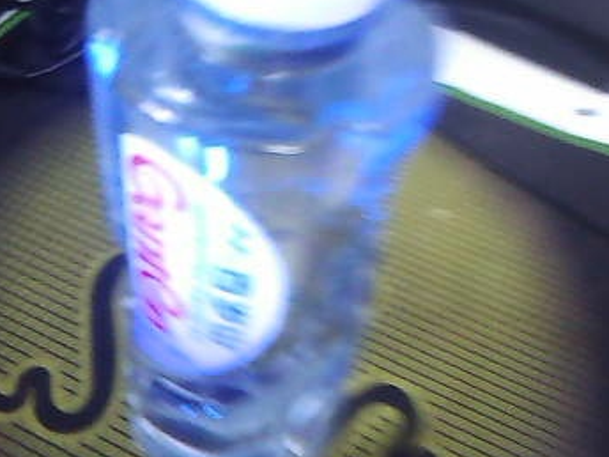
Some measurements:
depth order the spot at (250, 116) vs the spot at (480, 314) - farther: spot at (480, 314)
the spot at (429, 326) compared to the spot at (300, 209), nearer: spot at (300, 209)
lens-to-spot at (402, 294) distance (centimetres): 28.1
